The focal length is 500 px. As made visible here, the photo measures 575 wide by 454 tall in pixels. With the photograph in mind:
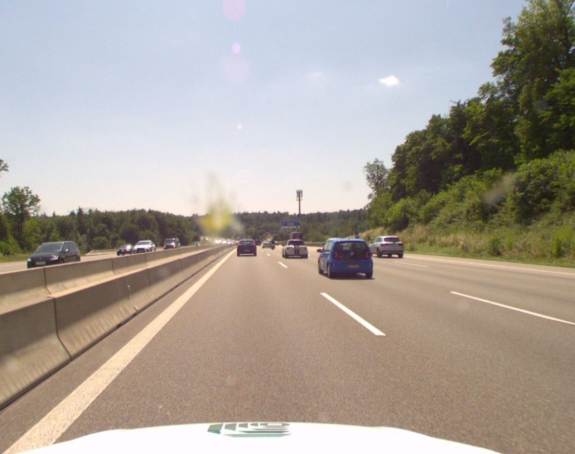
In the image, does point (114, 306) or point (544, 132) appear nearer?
point (114, 306)

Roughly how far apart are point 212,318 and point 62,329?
344cm

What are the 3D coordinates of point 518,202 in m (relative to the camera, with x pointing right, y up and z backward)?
(17.22, 1.83, -40.15)

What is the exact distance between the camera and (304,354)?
6432 millimetres

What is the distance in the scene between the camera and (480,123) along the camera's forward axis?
211 ft

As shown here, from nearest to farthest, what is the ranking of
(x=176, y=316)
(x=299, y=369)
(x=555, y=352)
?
(x=299, y=369) < (x=555, y=352) < (x=176, y=316)

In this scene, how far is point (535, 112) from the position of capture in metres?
53.6

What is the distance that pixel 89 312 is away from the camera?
24.0 ft

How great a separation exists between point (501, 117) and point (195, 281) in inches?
2124

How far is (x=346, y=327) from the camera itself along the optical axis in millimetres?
8439

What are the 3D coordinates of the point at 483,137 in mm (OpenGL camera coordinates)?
(25059, 11400, -68265)

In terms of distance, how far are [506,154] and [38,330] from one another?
2453 inches

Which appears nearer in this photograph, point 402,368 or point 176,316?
point 402,368

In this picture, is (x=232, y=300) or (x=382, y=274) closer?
(x=232, y=300)

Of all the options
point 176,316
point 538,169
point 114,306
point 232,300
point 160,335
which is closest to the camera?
point 160,335

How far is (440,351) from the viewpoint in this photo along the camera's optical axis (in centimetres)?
673

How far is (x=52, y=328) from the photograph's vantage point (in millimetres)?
5870

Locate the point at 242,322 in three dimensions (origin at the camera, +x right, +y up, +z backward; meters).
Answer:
(-0.85, -1.70, -8.96)

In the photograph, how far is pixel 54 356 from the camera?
18.6ft

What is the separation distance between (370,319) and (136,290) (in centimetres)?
492

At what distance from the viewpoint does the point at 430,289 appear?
47.5 feet

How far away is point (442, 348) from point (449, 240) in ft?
147

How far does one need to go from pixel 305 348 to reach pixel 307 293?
253 inches
